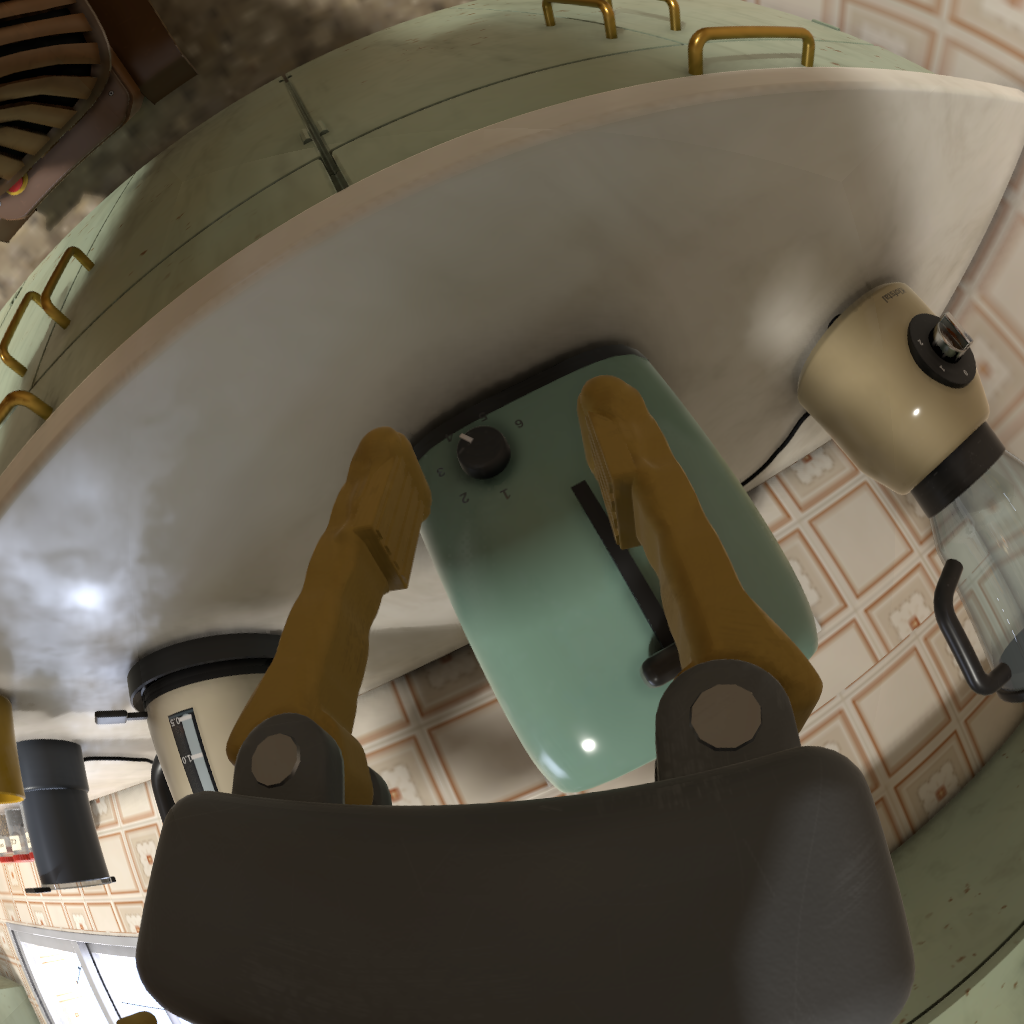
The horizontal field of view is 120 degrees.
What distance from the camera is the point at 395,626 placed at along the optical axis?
47.1 centimetres

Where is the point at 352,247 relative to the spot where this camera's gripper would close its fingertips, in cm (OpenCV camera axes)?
(-5.2, -7.5, 1.3)

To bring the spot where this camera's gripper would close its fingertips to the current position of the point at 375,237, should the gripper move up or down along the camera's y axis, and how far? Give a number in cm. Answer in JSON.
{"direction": "up", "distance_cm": 7.9}

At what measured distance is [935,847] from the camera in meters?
0.34

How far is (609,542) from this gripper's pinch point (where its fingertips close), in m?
0.08

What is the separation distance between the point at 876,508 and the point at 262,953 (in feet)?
2.63

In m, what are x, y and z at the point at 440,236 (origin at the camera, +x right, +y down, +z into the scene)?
(-0.026, -0.102, 0.159)

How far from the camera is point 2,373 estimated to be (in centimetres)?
31.2

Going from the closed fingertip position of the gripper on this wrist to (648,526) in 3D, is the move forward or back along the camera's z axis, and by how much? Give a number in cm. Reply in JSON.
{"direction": "back", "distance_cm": 4.4}

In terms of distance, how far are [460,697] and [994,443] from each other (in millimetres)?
666

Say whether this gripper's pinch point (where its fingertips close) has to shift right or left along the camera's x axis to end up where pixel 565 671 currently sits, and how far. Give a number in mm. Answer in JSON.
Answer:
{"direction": "right", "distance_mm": 25}

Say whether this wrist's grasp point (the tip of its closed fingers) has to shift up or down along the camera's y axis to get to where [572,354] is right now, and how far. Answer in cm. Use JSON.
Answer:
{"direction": "up", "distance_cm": 6.6}

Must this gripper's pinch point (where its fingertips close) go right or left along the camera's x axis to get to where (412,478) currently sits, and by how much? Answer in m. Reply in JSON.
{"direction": "left", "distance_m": 0.024}

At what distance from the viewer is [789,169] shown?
0.596 ft

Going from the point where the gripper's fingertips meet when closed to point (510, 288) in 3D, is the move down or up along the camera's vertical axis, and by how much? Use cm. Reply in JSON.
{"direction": "up", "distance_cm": 7.8}

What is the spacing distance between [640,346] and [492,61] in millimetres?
285

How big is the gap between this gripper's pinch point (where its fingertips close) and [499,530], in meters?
0.08

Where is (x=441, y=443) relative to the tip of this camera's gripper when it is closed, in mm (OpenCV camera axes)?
(-31, -16, 101)

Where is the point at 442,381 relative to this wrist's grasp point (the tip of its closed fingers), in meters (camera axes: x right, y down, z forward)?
(-0.030, -0.045, 0.091)

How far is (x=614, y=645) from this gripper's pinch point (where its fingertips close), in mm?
97
